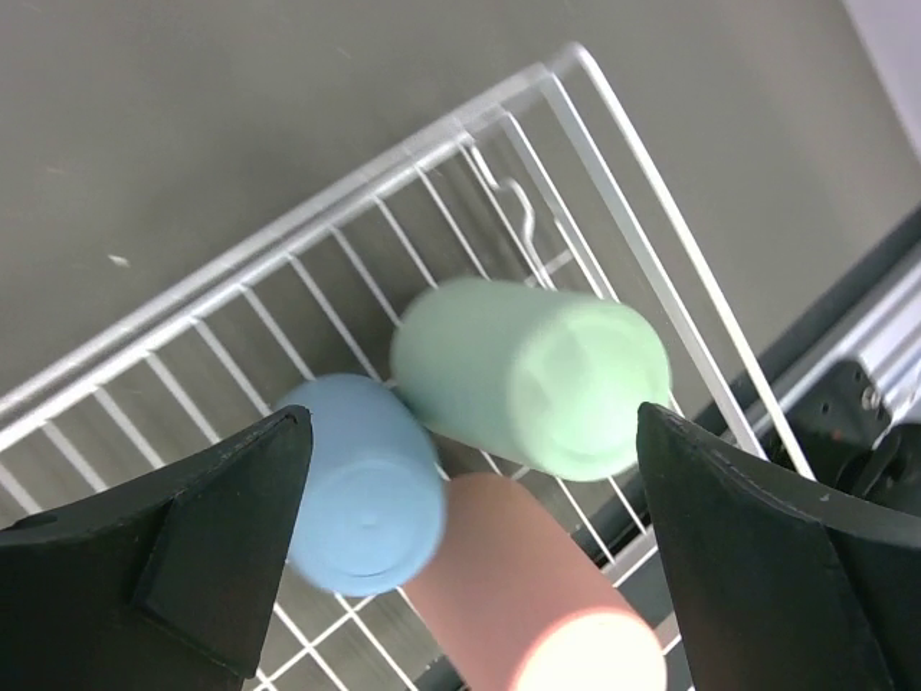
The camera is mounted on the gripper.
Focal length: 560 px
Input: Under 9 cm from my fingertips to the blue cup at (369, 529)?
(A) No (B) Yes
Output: B
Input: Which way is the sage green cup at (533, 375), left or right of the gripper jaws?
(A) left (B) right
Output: B
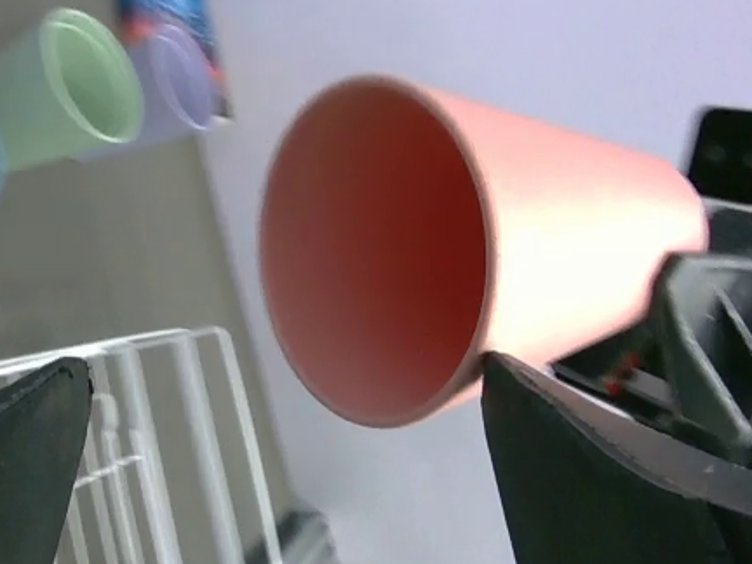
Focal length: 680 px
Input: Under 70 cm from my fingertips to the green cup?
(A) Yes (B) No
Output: A
